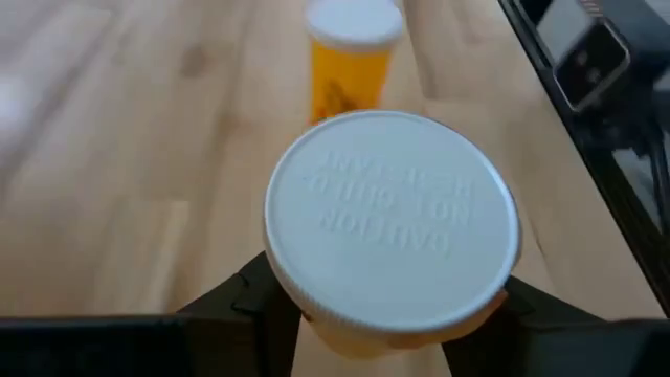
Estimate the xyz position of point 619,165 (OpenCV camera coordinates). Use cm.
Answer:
(17.6, -1.6, 21.0)

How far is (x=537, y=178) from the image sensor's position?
205 millimetres

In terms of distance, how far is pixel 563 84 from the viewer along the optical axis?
23.6 cm

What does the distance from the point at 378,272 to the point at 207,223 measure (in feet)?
0.427

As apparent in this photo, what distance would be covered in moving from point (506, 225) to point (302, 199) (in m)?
0.039

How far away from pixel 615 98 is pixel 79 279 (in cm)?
30.7

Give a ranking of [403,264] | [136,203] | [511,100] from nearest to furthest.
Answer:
[403,264], [136,203], [511,100]

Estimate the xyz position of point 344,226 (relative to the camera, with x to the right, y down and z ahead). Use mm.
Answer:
(1, 6, 62)

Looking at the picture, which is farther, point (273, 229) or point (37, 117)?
point (37, 117)

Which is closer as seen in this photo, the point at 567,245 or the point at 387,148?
the point at 387,148

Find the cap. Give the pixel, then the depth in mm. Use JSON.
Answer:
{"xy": [393, 225], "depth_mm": 63}

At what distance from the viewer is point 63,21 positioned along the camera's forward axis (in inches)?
9.63

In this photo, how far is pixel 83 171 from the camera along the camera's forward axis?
17.7 centimetres

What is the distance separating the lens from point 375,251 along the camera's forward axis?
0.060m

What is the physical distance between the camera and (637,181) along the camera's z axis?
0.668ft

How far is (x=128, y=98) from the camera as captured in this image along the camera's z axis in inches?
8.21

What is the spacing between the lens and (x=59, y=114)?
0.644ft

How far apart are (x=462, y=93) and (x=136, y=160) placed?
215 millimetres
